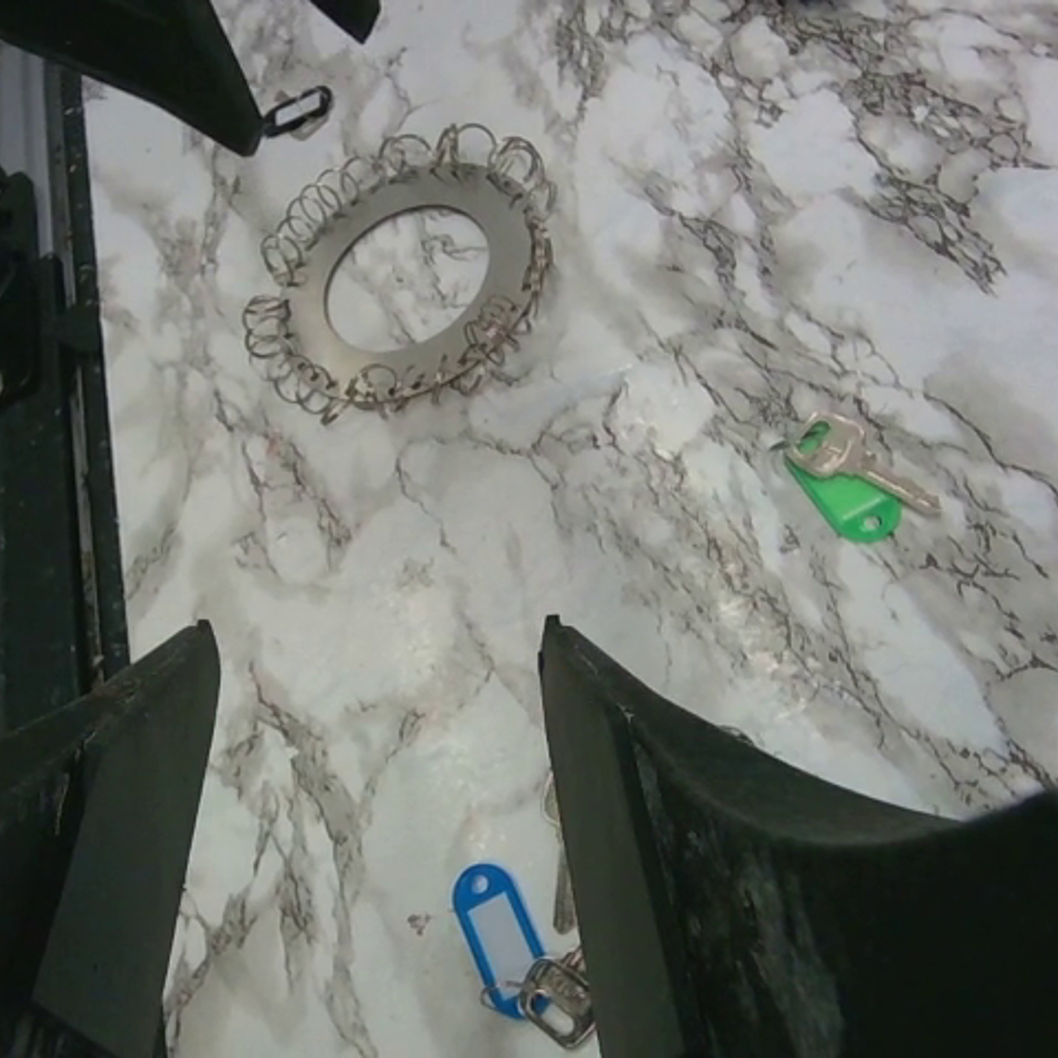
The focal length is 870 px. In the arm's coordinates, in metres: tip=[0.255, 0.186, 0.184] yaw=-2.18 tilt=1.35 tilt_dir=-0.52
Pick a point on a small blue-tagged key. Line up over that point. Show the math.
Small blue-tagged key: pixel (488, 904)
Going straight down, the gripper lands at: (582, 802)
Gap right in the image ≈ -0.034 m
Gap up in the image ≈ -0.031 m
Image right, in the arm's axes = (cos(yaw), sin(yaw)) = (cos(-2.18), sin(-2.18)) = (-0.572, -0.820)
Image up, in the arm's axes = (-sin(yaw), cos(yaw)) = (0.820, -0.572)
Move = gap right * image right + gap up * image up = -0.034 * (-0.572, -0.820) + (-0.031) * (0.820, -0.572) = (-0.006, 0.046) m
Target = tip + move = (0.255, 0.186) + (-0.006, 0.046) = (0.249, 0.232) m
Length of the move = sqrt((-0.006)^2 + 0.046^2) = 0.046 m
Lined up before moving (within 0.02 m)? 0.046 >= 0.02, so no
